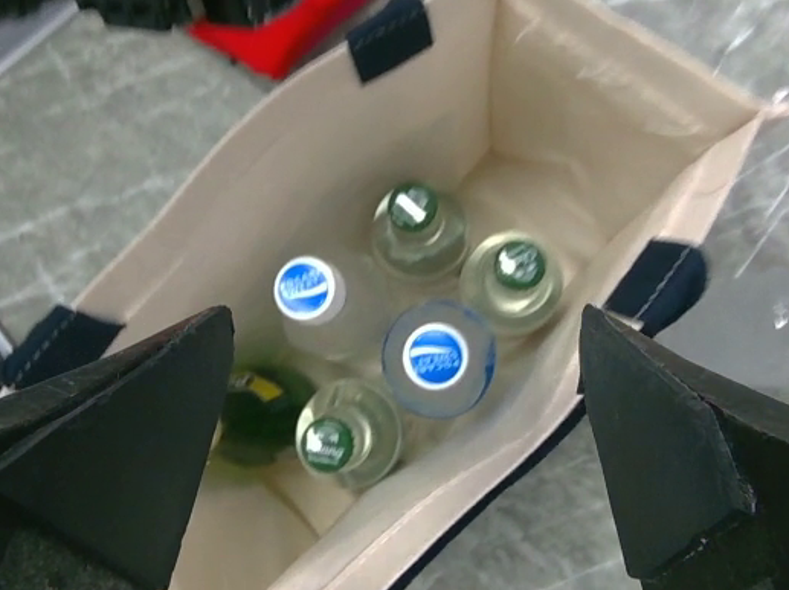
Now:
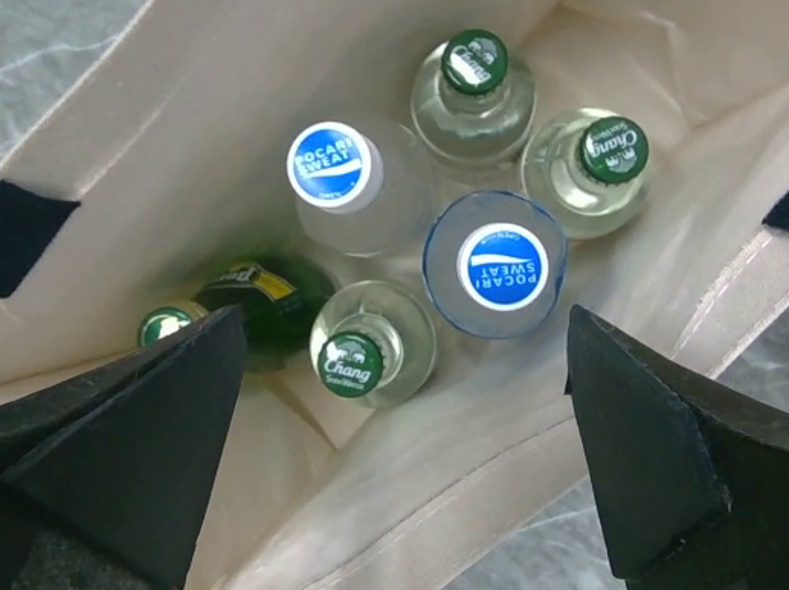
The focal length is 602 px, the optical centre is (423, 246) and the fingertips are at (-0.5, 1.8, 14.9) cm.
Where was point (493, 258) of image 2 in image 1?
[426, 350]
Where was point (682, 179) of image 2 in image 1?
[586, 283]
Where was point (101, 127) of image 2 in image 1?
[145, 271]
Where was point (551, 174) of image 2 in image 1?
[479, 285]
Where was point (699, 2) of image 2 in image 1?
[584, 148]
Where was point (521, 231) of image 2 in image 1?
[447, 329]
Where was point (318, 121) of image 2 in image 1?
[296, 256]
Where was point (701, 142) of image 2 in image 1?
[605, 251]
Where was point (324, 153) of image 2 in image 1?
[300, 280]
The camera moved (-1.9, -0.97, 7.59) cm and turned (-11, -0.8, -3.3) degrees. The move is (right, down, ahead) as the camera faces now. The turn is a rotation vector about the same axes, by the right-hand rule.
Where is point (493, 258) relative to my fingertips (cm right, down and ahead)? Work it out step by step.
Match in image 1: (426, 350)
Lens distortion: small
Without the rotation = (426, 350) rotated by (11, 0.8, 3.3) degrees = (432, 234)
Shift in x = 432 - 493 = -61 px
Pixels from centre = 432 - 423 = 9 px
Depth = (focal length * move right - pixels from centre * move ahead) / shift = (602 * (-1.9) - 9 * 7.59) / (-61) = (-1143.8 - 68.31) / (-61) = -1212.11 / (-61) = 19.9 cm
Right of the camera = (x - centre x) * depth / focal length = (493 - 423) * 19.9 / 602 = 2.3 cm
Down from the camera = (y - centre y) * depth / focal length = (258 - 246) * 19.9 / 602 = 0.4 cm
From the fingertips = (right, down, depth) - fingertips = (2.3, 0.4, 19.9) - (-0.5, 1.8, 14.9) = (2.8, -1.4, 5.0) cm
Is that point where the fingertips would close? no
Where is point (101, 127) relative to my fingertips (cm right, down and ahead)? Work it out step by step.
Match in image 1: (145, 271)
Lens distortion: small
Without the rotation = (145, 271) rotated by (11, 0.8, 3.3) degrees = (154, 139)
Shift in x = 154 - 101 = 53 px
Pixels from centre = 154 - 423 = -269 px
Depth = (focal length * move right - pixels from centre * move ahead) / shift = (602 * (-1.9) - (-269) * 7.59) / 53 = (-1143.8 - (-2041.71)) / 53 = 897.91 / 53 = 16.9 cm
Right of the camera = (x - centre x) * depth / focal length = (101 - 423) * 16.9 / 602 = -9.0 cm
Down from the camera = (y - centre y) * depth / focal length = (127 - 246) * 16.9 / 602 = -3.3 cm
From the fingertips = (right, down, depth) - fingertips = (-9.0, -3.3, 16.9) - (-0.5, 1.8, 14.9) = (-8.5, -5.1, 2.0) cm
Is that point where the fingertips would close? no
